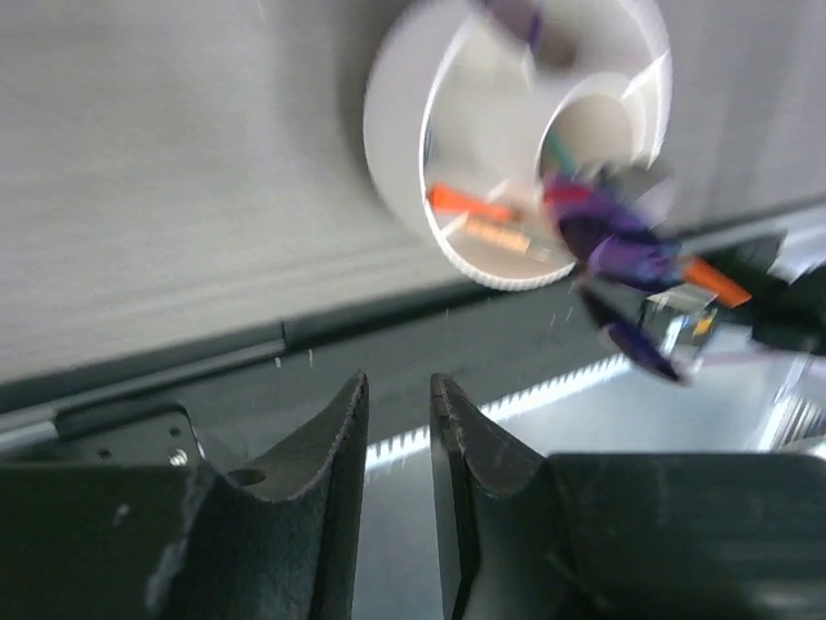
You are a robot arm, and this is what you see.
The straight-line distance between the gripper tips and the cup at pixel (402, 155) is 0.130 metres.
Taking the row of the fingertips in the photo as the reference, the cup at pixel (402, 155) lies above it.
